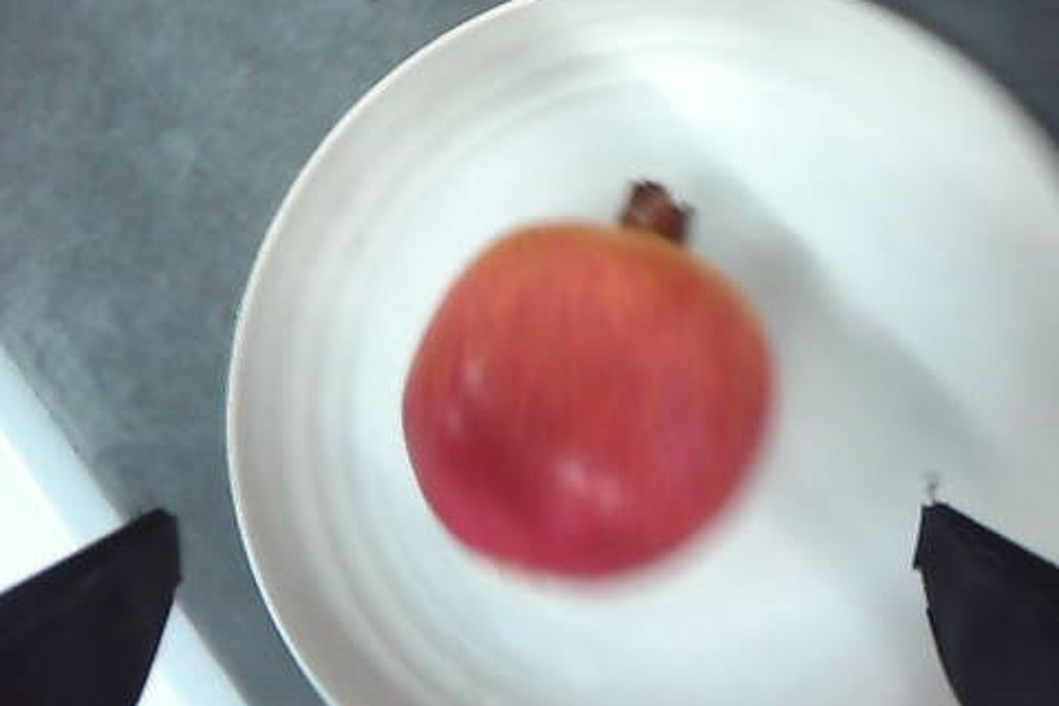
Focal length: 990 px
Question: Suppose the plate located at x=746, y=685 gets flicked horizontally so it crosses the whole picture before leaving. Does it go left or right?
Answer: left

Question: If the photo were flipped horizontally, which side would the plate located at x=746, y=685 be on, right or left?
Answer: left

